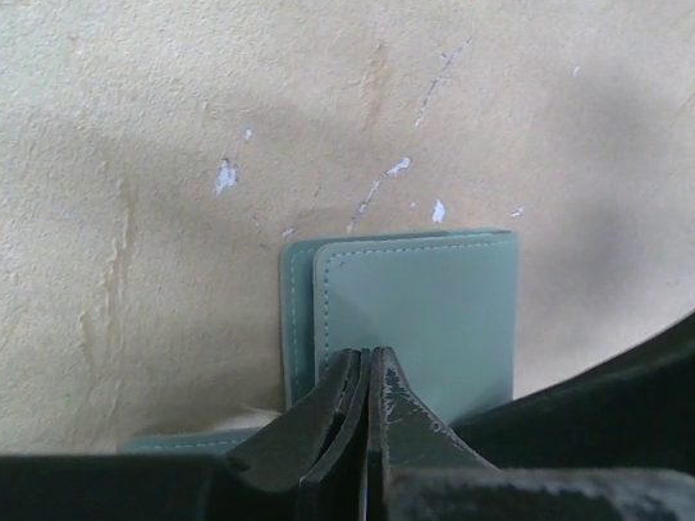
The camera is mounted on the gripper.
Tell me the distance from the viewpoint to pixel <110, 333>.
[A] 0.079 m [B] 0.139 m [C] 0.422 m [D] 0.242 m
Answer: B
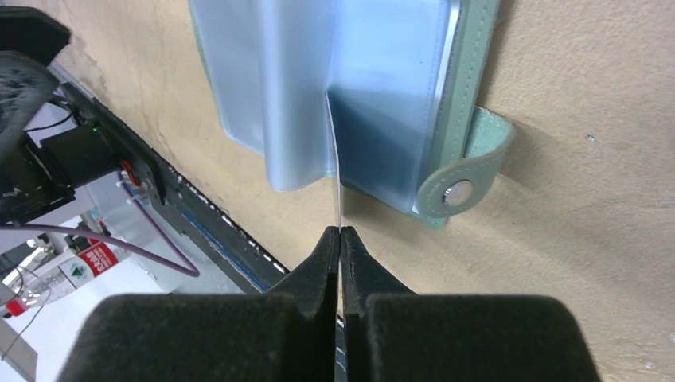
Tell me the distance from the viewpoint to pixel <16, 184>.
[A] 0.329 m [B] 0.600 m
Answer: A
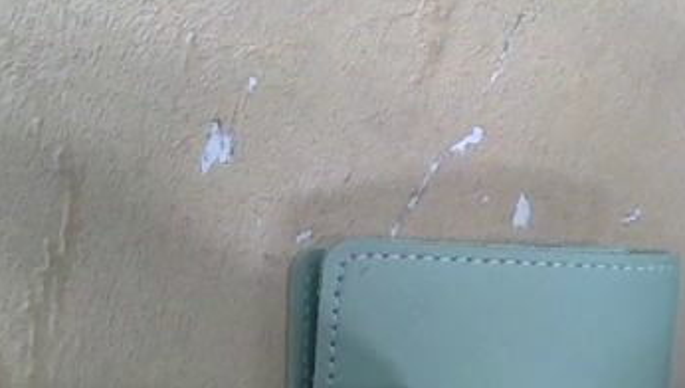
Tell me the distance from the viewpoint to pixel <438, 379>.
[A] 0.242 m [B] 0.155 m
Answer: B
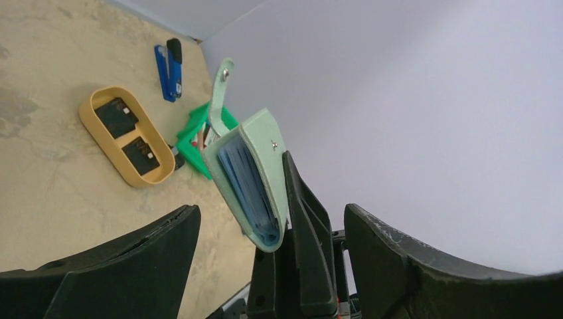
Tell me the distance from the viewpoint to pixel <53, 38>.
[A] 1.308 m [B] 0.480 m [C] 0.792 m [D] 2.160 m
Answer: B
